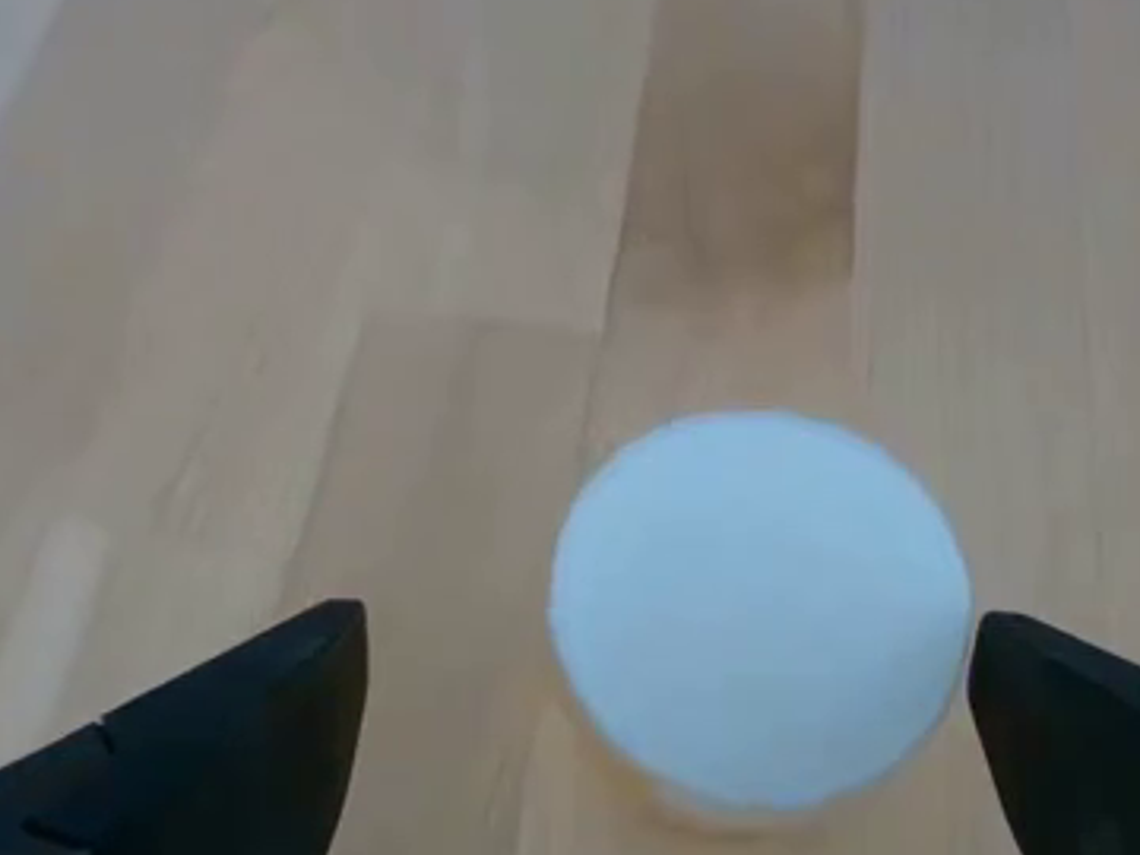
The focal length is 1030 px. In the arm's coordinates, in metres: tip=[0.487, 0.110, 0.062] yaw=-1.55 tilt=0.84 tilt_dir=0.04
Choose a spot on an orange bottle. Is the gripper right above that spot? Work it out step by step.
Orange bottle: pixel (761, 615)
Going straight down, the gripper lands at: (673, 656)
Offset right in the image ~ 0.010 m
Offset up in the image ~ 0.004 m
Image right, in the arm's axes = (cos(yaw), sin(yaw)) = (cos(-1.55), sin(-1.55)) = (0.021, -1.000)
Image up, in the arm's axes = (-sin(yaw), cos(yaw)) = (1.000, 0.021)
Move = offset right * image right + offset up * image up = 0.010 * (0.021, -1.000) + 0.004 * (1.000, 0.021) = (0.004, -0.010) m
Goal = tip + move = (0.487, 0.110) + (0.004, -0.010) = (0.491, 0.100) m
Distance to move = sqrt(0.004**2 + (-0.010)**2) = 0.011 m
Lined up (within 0.02 m)? 0.011 < 0.02, so yes
